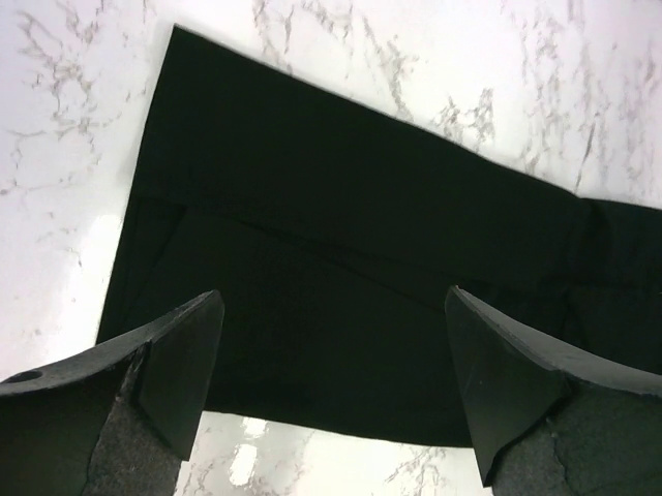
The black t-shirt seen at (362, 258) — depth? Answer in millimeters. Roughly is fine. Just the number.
347
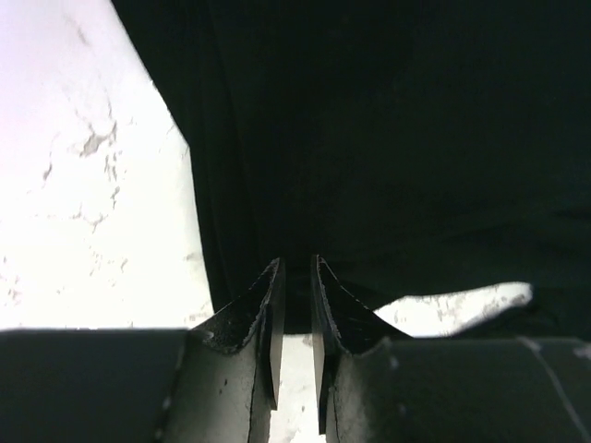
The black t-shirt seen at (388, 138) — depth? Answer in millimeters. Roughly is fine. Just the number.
162
